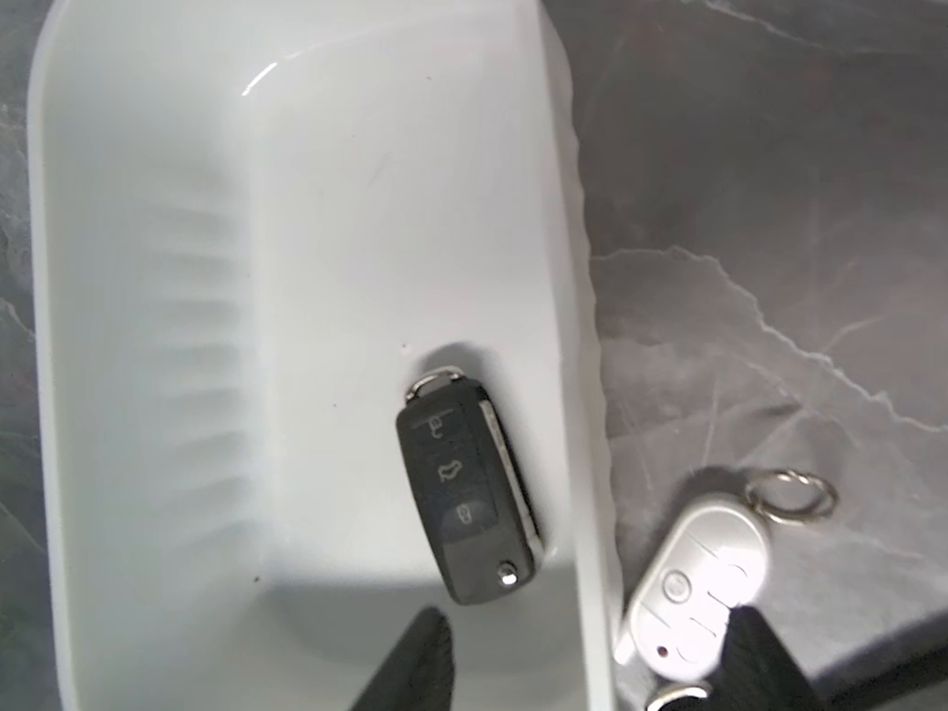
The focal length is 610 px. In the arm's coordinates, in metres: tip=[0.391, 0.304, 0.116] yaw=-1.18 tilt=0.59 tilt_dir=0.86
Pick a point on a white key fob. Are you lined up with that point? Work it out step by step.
White key fob: at (708, 570)
Where the gripper would land: (661, 484)
Error right in the image: about 0.015 m
Error up in the image: about -0.019 m
Image right, in the arm's axes = (cos(yaw), sin(yaw)) = (cos(-1.18), sin(-1.18)) = (0.381, -0.925)
Image up, in the arm's axes = (-sin(yaw), cos(yaw)) = (0.925, 0.381)
Move = error right * image right + error up * image up = 0.015 * (0.381, -0.925) + (-0.019) * (0.925, 0.381) = (-0.012, -0.021) m
New position = tip + move = (0.391, 0.304) + (-0.012, -0.021) = (0.379, 0.283) m
Length of the move = sqrt((-0.012)^2 + (-0.021)^2) = 0.024 m
Lined up (within 0.02 m)? 0.024 >= 0.02, so no
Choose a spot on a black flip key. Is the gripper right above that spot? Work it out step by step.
Black flip key: at (465, 482)
Where the gripper would land: (661, 484)
Error right in the image: about -0.057 m
Error up in the image: about 0.001 m
Image right, in the arm's axes = (cos(yaw), sin(yaw)) = (cos(-1.18), sin(-1.18)) = (0.381, -0.925)
Image up, in the arm's axes = (-sin(yaw), cos(yaw)) = (0.925, 0.381)
Move = error right * image right + error up * image up = -0.057 * (0.381, -0.925) + 0.001 * (0.925, 0.381) = (-0.021, 0.053) m
New position = tip + move = (0.391, 0.304) + (-0.021, 0.053) = (0.370, 0.357) m
Length of the move = sqrt((-0.021)^2 + 0.053^2) = 0.057 m
Lined up (within 0.02 m)? 0.057 >= 0.02, so no
